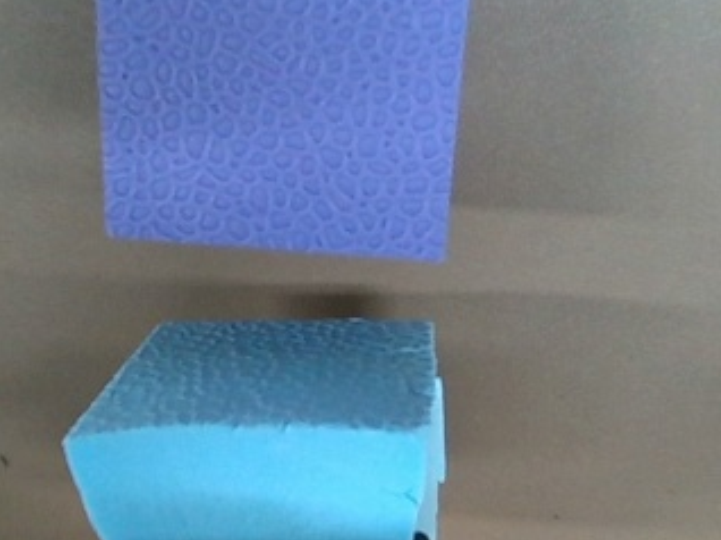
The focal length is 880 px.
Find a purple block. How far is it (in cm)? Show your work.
Location: (284, 23)
Edges: (100, 61), (460, 76)
Size in the image = √((460 - 100)² + (76 - 61)²) = 360 px
Real size ≈ 6.3 cm
Distance from the camera = focal length × real size / size in the image = 880 × 6.3 / 360 = 15.4 cm
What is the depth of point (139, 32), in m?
0.15
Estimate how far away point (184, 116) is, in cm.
15.8
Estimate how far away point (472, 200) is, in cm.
21.0
